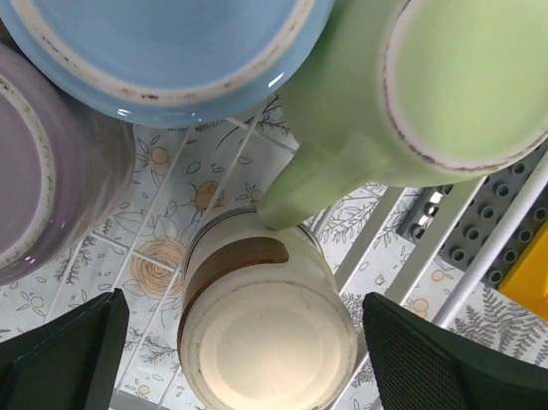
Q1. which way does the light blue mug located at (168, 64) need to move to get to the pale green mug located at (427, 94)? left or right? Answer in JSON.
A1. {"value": "right"}

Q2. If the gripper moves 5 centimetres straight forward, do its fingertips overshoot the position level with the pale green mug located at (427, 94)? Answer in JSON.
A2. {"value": true}

